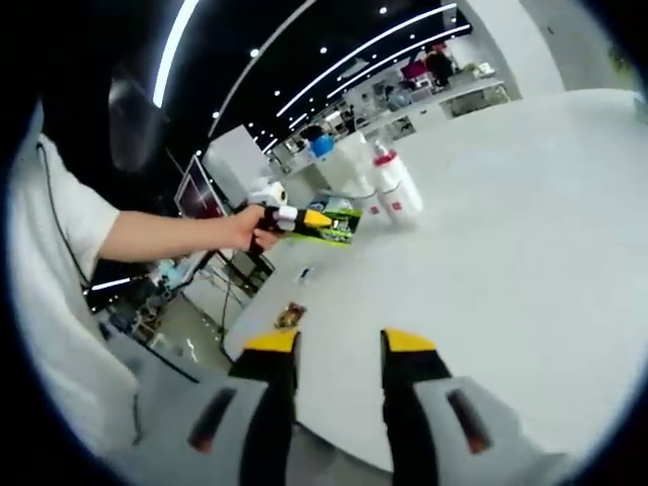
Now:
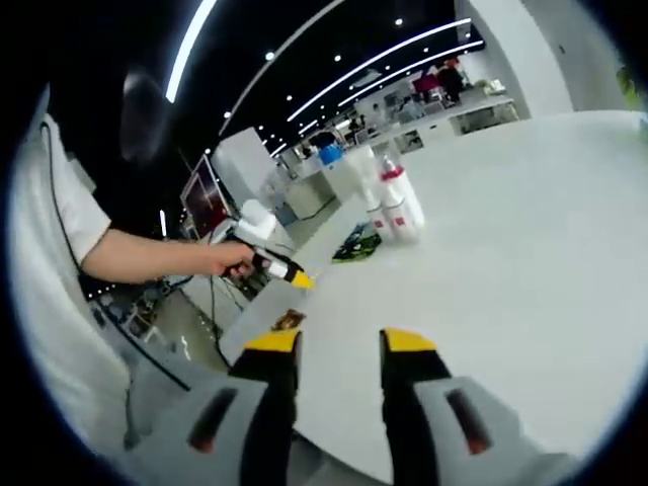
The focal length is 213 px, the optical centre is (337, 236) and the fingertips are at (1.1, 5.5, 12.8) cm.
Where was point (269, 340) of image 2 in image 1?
[268, 340]
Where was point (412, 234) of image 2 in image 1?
[410, 219]
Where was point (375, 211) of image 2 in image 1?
[370, 197]
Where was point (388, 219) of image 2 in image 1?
[384, 204]
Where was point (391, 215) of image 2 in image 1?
[387, 200]
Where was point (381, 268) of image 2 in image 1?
[380, 255]
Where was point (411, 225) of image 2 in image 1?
[409, 209]
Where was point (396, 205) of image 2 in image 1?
[391, 189]
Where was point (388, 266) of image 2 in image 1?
[387, 253]
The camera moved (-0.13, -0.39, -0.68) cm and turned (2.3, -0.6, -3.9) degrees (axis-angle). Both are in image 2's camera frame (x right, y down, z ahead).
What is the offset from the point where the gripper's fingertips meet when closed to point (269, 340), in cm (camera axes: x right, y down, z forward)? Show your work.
Same point in image 1: (268, 340)
Lens distortion: too large to triangulate
Estimated depth ≈ 9.2 cm
Right of the camera ≈ -3.3 cm
Down from the camera ≈ 5.1 cm
Offset = (right, down, depth) − fingertips = (-3.3, 5.1, 9.2) − (1.1, 5.5, 12.8) = (-4.4, -0.4, -3.6) cm
Is that point where the fingertips would close? maybe
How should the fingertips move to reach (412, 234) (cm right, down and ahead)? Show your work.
Same point in image 1: (410, 219)
Lens distortion: small
Without the rotation = (410, 219) rotated by (-2.3, 0.6, 3.9) degrees = (413, 233)
Disparity in x = 413 − 412 = 1 px, too small to triangulate
Estimated depth ≈ 35.4 cm
Right of the camera ≈ 13.1 cm
Down from the camera ≈ -0.5 cm
Offset = (right, down, depth) − fingertips = (13.1, -0.5, 35.4) − (1.1, 5.5, 12.8) = (12.0, -6.0, 22.6) cm
Is that point where the fingertips would close? no
